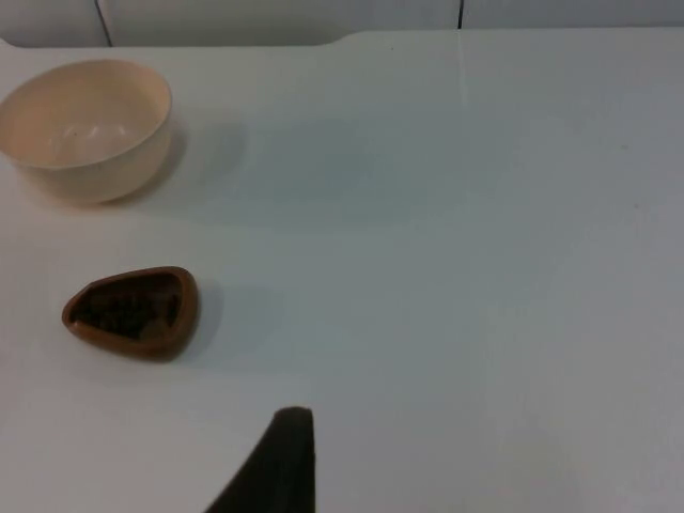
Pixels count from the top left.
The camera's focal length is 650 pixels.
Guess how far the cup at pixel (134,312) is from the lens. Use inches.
18.9 in

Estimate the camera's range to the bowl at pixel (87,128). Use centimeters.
60.4 cm

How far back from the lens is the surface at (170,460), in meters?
0.413 m

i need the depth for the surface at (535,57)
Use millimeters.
683 mm

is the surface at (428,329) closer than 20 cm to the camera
no

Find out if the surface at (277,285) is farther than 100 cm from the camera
no

